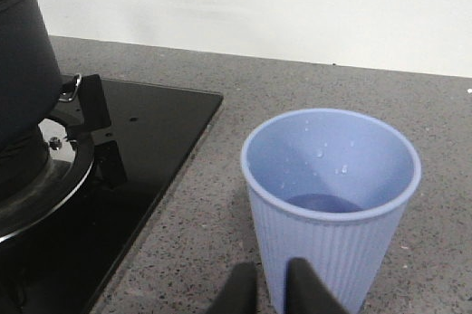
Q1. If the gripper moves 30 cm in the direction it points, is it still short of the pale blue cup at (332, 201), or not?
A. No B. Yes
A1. A.

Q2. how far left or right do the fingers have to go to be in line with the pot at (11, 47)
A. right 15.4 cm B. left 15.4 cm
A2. B.

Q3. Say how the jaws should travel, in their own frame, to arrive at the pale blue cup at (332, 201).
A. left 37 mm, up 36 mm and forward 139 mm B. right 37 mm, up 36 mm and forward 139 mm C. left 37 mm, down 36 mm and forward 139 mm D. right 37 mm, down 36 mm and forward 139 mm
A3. D.

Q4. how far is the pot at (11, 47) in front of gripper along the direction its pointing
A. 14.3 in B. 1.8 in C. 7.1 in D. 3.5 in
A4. C.

